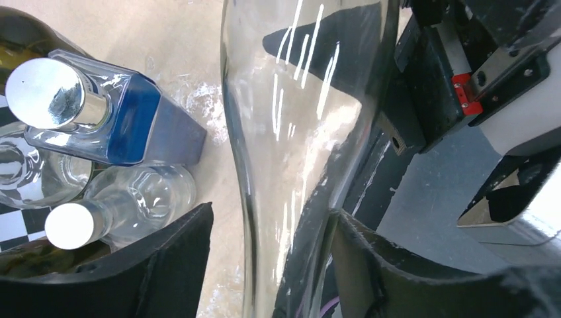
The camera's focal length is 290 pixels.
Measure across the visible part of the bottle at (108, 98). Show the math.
True span ≈ 5.7 cm
Endpoints: (92, 159), (118, 66)
Span in pixels = sqrt((118 - 92)^2 + (159 - 66)^2) = 97 px
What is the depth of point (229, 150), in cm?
45.0
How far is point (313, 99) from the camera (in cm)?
10.5
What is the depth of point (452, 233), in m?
0.492
